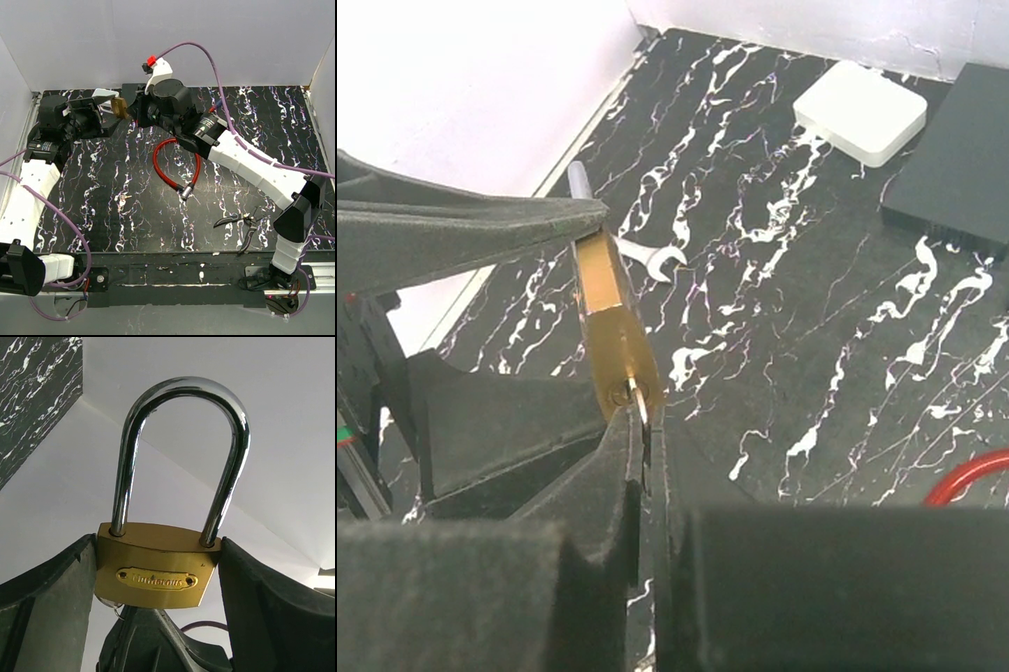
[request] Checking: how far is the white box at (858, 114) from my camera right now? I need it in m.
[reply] 0.554 m
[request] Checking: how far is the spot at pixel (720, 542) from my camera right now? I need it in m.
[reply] 0.036 m
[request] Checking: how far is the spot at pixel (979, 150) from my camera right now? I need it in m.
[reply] 0.496 m
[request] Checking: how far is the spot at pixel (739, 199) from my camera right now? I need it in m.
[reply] 0.585 m
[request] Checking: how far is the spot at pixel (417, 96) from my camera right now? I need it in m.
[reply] 0.578 m
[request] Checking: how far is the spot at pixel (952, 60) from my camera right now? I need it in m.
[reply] 0.545 m
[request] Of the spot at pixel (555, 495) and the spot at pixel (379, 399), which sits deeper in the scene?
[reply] the spot at pixel (379, 399)
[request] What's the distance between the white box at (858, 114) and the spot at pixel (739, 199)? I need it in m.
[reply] 0.130 m
